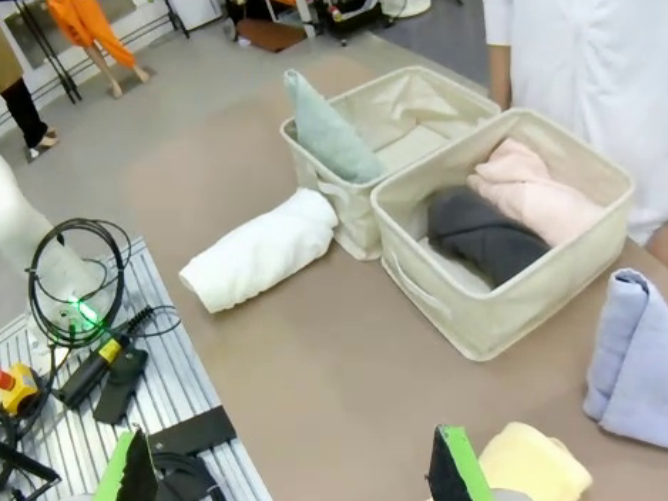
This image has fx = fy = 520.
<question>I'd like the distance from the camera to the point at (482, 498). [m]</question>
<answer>approx. 0.108 meters</answer>
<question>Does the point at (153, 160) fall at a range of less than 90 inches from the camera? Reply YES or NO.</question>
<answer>YES</answer>
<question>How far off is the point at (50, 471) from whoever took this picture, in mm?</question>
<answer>approx. 670 millimeters</answer>
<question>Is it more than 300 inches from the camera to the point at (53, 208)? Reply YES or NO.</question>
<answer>NO</answer>
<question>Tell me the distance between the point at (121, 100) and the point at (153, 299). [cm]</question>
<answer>approx. 299.0 centimeters</answer>
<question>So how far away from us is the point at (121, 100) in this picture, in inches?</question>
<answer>approx. 136.0 inches</answer>
